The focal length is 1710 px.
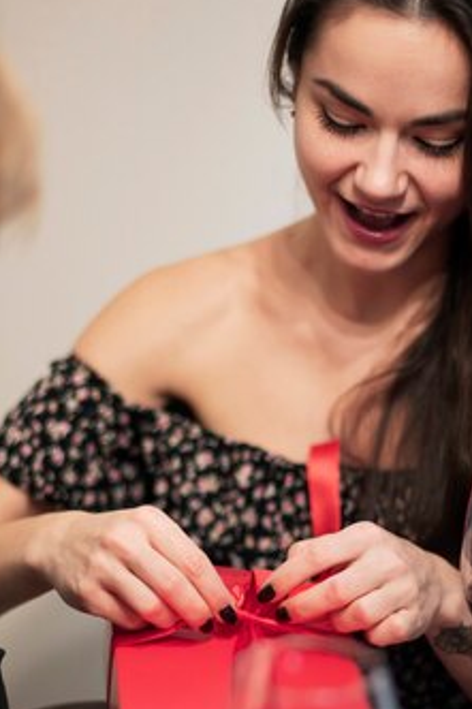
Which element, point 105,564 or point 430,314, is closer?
point 105,564

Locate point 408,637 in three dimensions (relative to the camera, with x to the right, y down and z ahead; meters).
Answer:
(0.14, 0.24, 1.41)

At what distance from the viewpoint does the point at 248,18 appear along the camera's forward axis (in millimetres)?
2456

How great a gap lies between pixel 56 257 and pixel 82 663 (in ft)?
2.05

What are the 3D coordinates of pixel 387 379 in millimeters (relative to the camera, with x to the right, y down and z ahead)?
(163, 27, 1839)

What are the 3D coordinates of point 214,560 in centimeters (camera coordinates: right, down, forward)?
(-2, 22, 184)

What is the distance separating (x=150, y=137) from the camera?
8.29 feet

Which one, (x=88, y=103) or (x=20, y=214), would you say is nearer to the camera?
(x=20, y=214)

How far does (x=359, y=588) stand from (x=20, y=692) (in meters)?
1.39

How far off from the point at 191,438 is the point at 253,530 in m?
0.13

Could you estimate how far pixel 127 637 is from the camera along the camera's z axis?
136 cm

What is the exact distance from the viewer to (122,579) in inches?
53.8

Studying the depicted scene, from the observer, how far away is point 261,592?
1.37 meters

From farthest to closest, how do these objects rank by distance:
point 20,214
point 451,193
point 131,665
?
point 451,193 → point 131,665 → point 20,214

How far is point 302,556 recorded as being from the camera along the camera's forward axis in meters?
1.37

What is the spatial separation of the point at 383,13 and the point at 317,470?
1.45 ft

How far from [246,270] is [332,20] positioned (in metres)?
0.36

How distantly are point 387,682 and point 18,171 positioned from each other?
0.37m

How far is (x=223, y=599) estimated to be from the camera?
1358 millimetres

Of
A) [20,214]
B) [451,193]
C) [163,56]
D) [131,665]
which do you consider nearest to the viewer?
[20,214]

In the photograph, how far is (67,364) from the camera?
193 centimetres

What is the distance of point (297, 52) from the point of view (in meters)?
1.77

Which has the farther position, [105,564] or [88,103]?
[88,103]
